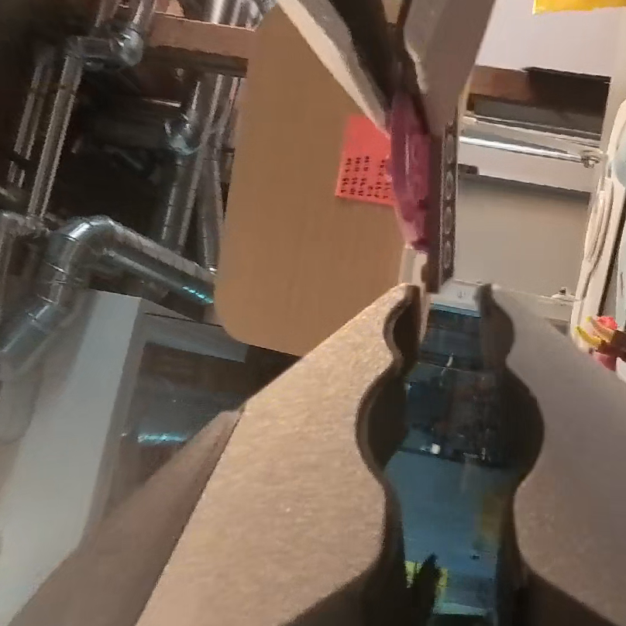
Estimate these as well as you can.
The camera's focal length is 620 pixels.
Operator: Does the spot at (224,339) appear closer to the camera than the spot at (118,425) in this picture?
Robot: nope
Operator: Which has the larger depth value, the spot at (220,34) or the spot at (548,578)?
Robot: spot at (220,34)
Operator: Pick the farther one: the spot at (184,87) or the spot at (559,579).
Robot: spot at (184,87)
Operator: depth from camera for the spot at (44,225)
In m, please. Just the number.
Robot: 3.15
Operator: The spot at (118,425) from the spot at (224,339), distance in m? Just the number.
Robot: 1.12
